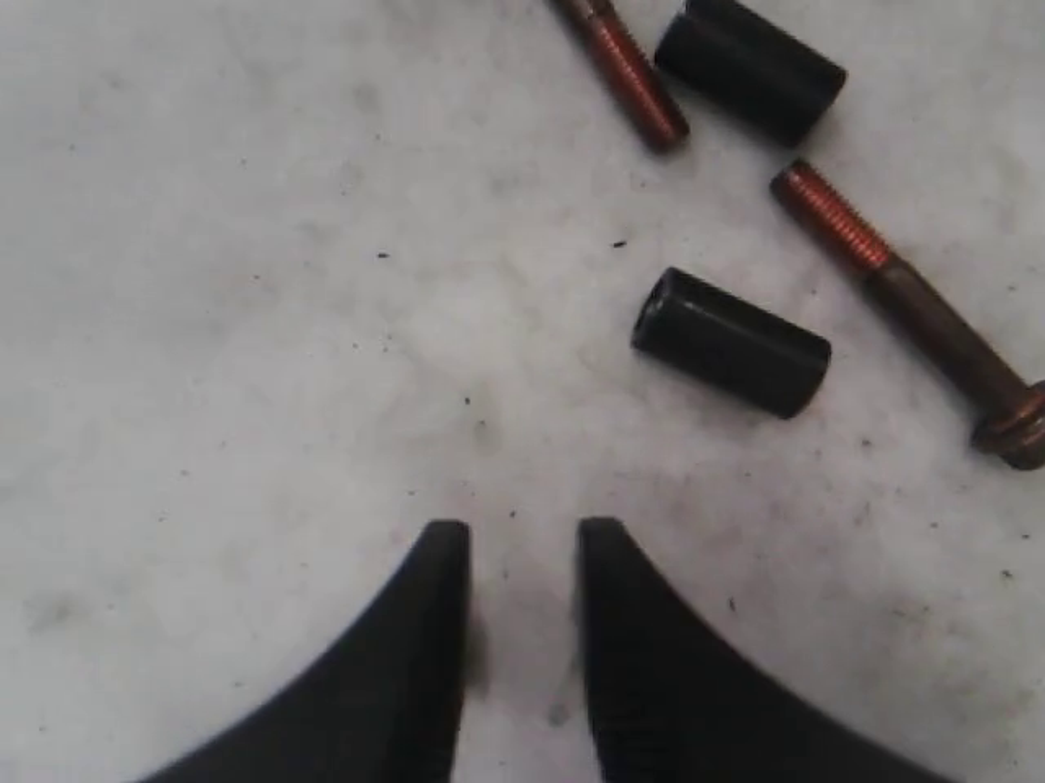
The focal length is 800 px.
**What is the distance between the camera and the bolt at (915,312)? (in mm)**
158 mm

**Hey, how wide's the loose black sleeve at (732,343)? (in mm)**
17 mm

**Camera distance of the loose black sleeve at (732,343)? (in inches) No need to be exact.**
6 in

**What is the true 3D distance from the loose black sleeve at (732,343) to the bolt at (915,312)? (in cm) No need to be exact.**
4 cm

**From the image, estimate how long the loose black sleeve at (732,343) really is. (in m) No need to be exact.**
0.04 m

